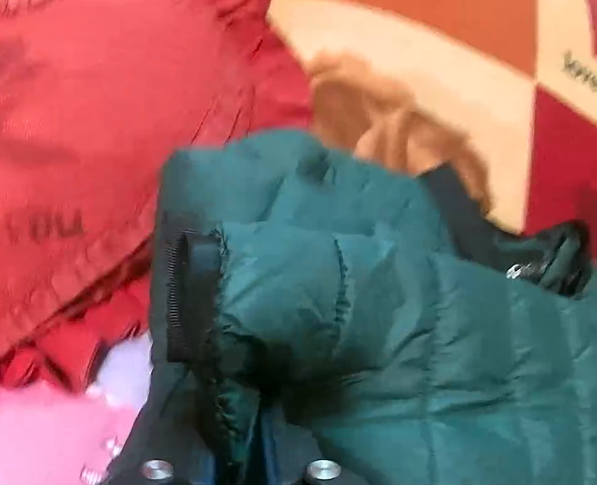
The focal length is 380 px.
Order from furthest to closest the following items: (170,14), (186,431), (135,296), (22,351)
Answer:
(170,14) → (135,296) → (22,351) → (186,431)

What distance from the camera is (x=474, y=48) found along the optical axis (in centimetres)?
30.5

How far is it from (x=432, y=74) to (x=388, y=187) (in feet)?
0.493

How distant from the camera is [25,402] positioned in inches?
6.13

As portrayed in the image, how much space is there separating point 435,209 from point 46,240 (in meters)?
0.238

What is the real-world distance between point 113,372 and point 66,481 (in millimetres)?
72

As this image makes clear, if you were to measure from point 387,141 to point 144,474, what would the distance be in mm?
291

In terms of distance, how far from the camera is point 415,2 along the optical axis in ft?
0.988

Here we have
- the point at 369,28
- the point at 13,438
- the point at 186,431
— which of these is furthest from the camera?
the point at 369,28

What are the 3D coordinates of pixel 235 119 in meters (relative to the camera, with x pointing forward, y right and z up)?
(0.259, -0.042, 0.088)

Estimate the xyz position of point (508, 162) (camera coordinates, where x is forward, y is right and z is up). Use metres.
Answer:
(0.310, 0.193, 0.079)

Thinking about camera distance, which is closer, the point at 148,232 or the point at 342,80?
the point at 148,232

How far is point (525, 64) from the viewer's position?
0.306 metres

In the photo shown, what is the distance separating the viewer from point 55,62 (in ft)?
0.648

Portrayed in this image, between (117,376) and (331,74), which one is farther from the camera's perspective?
(331,74)

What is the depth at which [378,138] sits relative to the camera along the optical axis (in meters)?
0.303

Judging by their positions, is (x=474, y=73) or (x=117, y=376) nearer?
(x=117, y=376)

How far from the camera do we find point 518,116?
30.9cm

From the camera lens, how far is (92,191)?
0.191 m

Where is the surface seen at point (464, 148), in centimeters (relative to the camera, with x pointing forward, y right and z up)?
(30.8, 14.6, 8.6)

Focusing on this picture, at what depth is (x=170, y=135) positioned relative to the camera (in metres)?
0.224

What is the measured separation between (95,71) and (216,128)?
0.299ft

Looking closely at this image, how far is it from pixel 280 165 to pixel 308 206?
3.0 centimetres
